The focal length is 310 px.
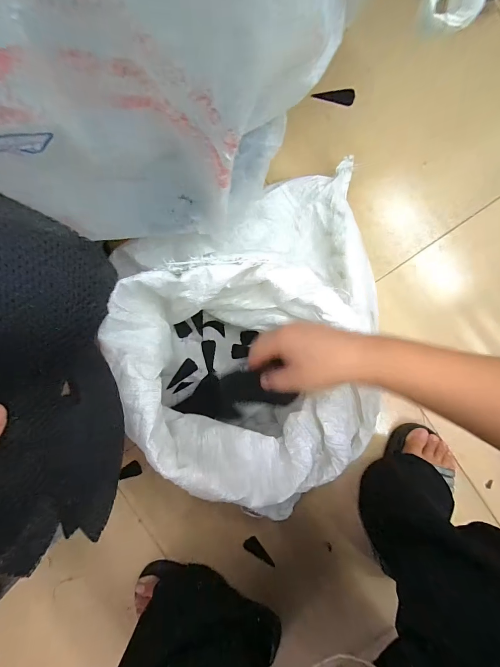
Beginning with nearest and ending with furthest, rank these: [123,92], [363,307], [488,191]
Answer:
1. [123,92]
2. [363,307]
3. [488,191]

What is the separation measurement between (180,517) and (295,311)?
1.334ft

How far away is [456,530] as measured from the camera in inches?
17.35

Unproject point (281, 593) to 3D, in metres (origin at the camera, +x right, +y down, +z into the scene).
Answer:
(0.054, 0.436, 0.526)

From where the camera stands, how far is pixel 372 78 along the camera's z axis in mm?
523

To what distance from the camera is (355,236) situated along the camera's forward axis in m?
0.486

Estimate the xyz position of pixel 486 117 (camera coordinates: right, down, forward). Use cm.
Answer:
(38.8, -35.5, 51.4)

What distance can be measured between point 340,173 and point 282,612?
2.351ft

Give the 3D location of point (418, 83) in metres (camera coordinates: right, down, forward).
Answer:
(0.277, -0.411, 0.515)

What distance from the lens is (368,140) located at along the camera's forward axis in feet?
1.796

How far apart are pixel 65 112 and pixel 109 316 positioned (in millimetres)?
182

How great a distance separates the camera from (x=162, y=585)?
0.486 meters

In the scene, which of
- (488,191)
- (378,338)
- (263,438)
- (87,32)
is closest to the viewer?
(87,32)

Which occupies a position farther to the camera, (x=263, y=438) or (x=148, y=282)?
(x=263, y=438)

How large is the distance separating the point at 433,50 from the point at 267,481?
0.692 meters

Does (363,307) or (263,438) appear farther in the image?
(363,307)

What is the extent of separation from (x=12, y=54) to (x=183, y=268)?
225 mm

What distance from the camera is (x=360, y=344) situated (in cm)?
27.1

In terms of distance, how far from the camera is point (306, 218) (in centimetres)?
50.1

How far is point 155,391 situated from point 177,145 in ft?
0.769

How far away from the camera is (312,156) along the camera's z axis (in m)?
0.560

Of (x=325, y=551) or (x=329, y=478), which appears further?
(x=325, y=551)

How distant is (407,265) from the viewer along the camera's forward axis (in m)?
0.547
